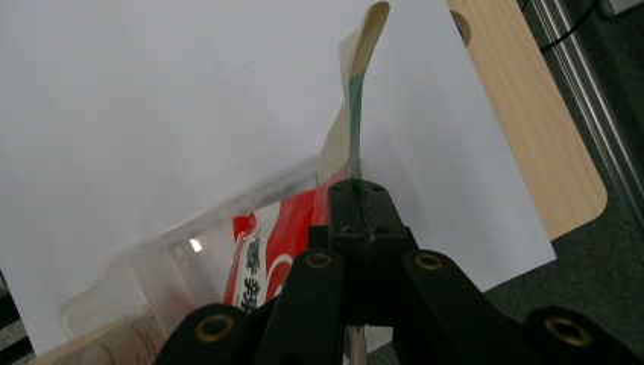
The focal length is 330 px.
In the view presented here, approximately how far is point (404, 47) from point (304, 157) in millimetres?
151

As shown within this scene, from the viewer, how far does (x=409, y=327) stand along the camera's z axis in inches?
2.73

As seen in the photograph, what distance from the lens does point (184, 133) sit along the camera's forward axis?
1.051ft

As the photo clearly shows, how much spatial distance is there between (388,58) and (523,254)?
24.2 cm

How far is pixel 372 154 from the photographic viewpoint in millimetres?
330

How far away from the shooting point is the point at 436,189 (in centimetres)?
33.2

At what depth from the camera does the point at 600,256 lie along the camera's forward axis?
1056 mm

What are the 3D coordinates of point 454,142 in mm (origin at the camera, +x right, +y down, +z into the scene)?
(135, -41, 334)

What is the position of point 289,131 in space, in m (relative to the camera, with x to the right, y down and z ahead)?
(-0.032, -0.050, 0.326)

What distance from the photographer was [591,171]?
0.363 metres

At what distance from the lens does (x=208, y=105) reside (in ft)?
1.058

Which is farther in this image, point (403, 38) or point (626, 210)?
point (626, 210)

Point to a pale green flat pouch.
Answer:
(357,114)

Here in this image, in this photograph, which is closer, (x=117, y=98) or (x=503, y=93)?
(x=117, y=98)

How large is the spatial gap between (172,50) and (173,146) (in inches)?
3.71

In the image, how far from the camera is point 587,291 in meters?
1.052

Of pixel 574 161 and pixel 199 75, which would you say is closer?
pixel 199 75

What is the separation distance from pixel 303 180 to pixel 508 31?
0.281 meters
